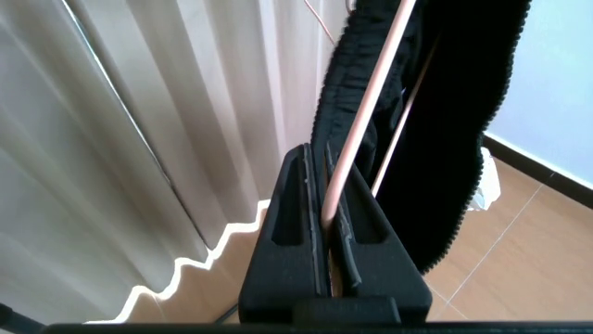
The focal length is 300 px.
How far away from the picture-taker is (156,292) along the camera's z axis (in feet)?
3.910

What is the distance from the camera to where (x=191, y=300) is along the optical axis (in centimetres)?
116.9

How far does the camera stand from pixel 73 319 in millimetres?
988
